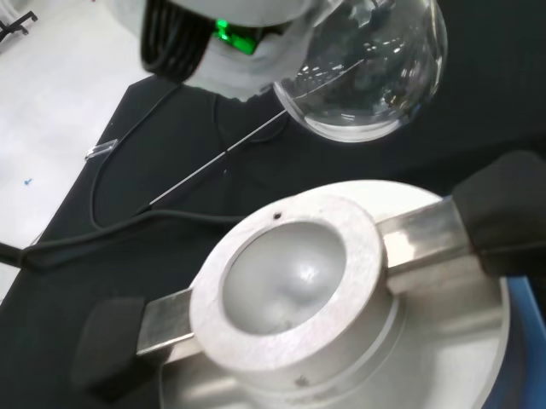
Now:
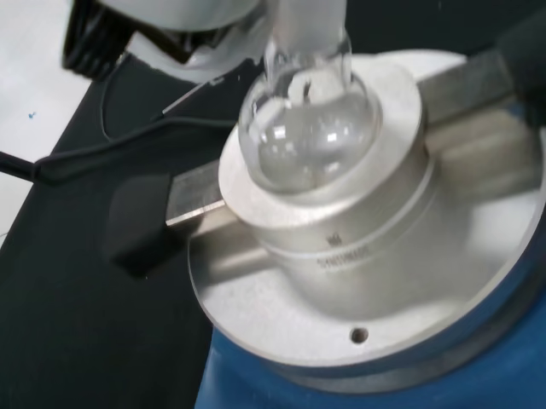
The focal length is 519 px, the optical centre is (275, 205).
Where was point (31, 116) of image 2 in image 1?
[26, 182]
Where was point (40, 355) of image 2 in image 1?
out of view
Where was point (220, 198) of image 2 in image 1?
[191, 330]
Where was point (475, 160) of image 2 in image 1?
[438, 299]
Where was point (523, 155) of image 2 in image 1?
[483, 297]
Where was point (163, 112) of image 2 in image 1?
[150, 204]
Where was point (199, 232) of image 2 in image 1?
[170, 359]
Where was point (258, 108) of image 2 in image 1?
moved
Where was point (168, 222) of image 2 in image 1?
[139, 351]
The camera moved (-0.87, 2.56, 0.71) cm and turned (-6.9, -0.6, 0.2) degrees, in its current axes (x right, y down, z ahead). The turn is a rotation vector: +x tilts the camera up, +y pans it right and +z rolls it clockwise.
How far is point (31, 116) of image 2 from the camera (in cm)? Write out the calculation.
In image 1: (26, 182)
Lens distortion: small
With the camera's turn undone = (26, 182) rotated by (6.9, 0.6, -0.2) degrees = (29, 120)
Disparity in y = 120 - 116 = 4 px, too small to triangulate
Estimated depth ~ 258.2 cm
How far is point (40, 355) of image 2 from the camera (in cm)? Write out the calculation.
In image 1: out of view, so can't triangulate
Estimated depth ~ 37.0 cm
